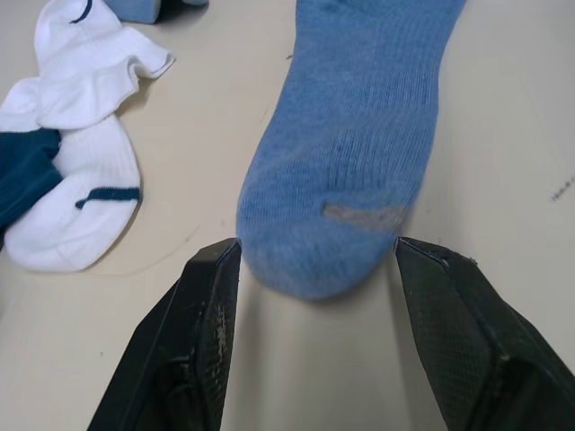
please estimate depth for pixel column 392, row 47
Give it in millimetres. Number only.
168
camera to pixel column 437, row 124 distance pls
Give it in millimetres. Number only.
141
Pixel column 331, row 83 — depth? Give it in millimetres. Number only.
167
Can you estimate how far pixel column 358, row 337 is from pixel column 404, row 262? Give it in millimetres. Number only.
32
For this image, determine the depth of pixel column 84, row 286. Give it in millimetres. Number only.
155
